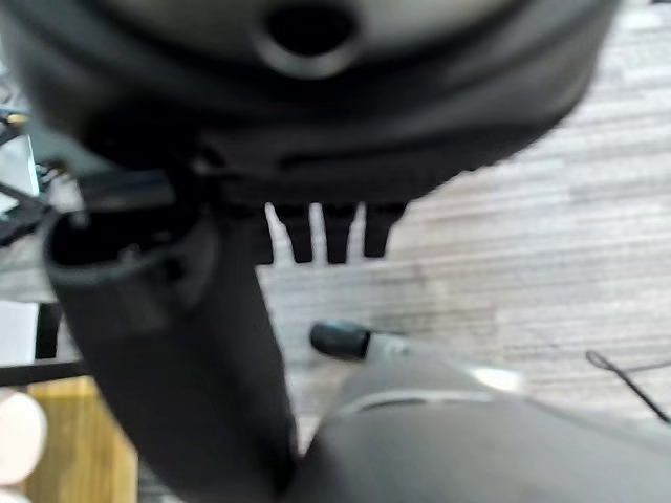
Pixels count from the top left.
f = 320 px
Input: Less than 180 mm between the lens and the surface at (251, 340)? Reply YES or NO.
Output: YES
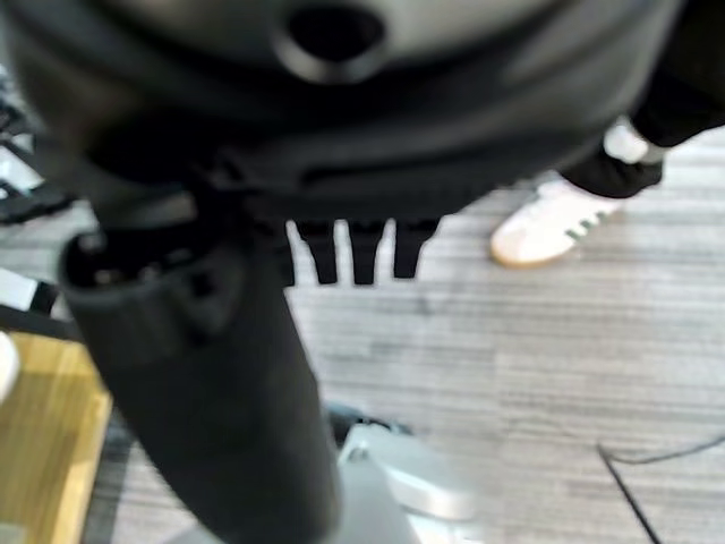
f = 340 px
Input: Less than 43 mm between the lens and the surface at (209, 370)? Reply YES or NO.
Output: NO
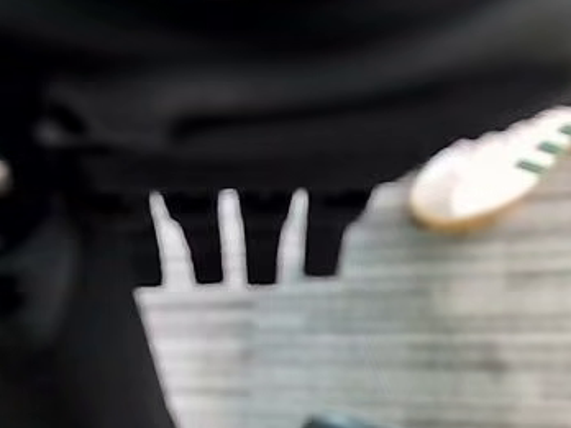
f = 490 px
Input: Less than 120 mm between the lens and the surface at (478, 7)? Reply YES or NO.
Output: YES
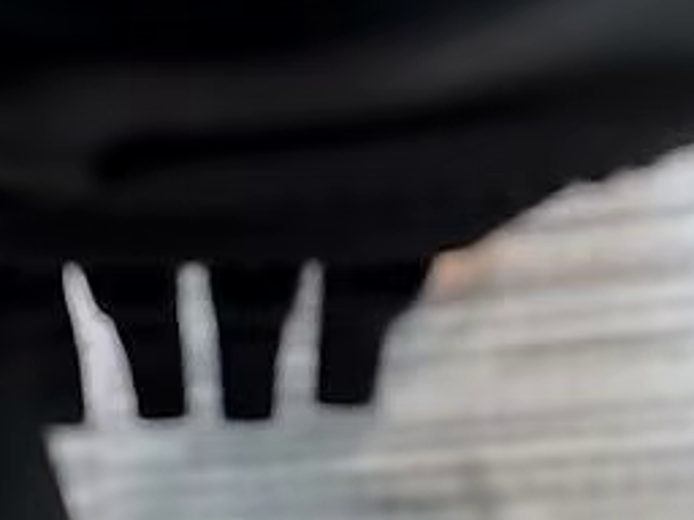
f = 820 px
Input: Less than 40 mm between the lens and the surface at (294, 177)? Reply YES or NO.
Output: NO
